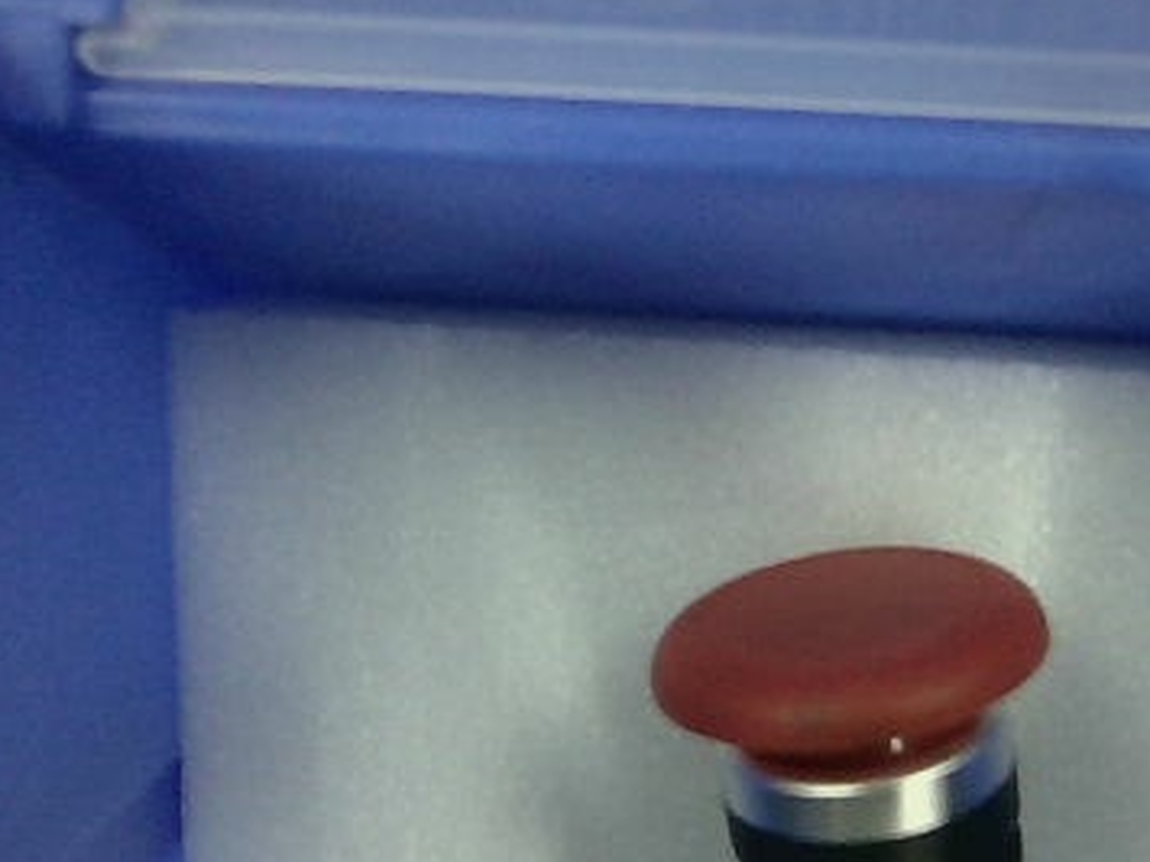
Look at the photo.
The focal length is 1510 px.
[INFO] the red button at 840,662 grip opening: 4cm
